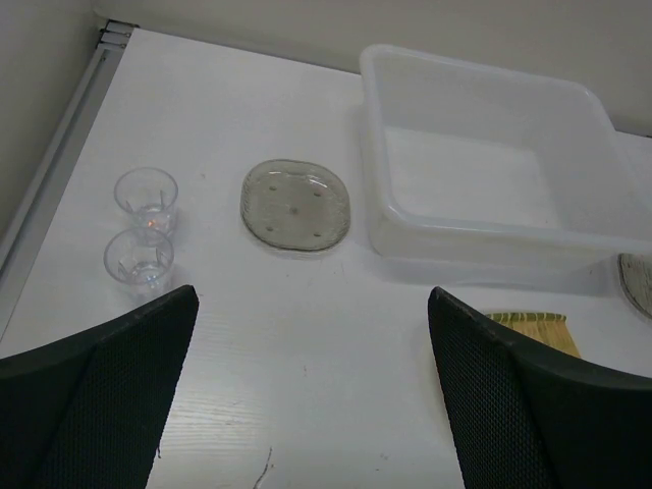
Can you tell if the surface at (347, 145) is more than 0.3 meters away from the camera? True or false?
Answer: true
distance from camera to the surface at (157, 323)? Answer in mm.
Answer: about 114 millimeters
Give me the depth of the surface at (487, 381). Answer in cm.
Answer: about 9.2 centimeters
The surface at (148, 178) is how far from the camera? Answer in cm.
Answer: about 46.4 centimeters
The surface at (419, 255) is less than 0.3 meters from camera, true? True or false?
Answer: false
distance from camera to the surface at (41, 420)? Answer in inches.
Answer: about 2.7 inches
